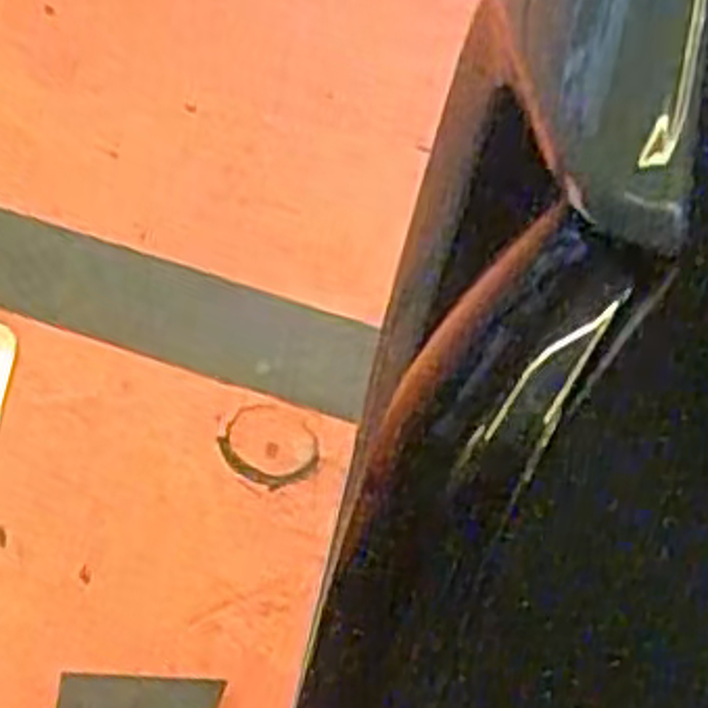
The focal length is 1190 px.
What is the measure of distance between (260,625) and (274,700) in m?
0.052

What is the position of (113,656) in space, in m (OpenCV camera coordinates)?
(-0.154, 0.194, 0.743)

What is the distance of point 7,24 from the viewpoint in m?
1.256

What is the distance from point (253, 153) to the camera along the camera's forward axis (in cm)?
121.1

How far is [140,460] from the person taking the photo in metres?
0.858

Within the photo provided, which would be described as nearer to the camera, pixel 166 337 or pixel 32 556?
pixel 32 556

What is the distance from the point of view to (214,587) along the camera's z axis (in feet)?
2.596

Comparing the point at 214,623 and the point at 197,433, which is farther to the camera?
the point at 197,433

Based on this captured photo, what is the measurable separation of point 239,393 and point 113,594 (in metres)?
0.195

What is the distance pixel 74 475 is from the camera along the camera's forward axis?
83.8 cm

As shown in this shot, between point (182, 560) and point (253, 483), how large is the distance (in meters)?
0.087

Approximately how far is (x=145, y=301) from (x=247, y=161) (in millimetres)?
306

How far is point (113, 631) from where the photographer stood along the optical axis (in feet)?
2.483

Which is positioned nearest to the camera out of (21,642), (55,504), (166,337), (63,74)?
(21,642)

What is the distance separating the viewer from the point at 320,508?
84.4 centimetres

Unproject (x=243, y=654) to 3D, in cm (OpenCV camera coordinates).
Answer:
(-7.2, 19.6, 75.9)

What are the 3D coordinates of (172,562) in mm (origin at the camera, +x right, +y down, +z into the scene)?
(-125, 143, 800)

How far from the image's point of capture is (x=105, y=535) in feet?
2.658

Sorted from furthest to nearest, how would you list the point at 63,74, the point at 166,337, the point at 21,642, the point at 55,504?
the point at 63,74, the point at 166,337, the point at 55,504, the point at 21,642

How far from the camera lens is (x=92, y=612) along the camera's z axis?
0.769 m

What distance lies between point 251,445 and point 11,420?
0.582 ft

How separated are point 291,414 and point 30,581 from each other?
238mm

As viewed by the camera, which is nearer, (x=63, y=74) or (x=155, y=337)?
(x=155, y=337)
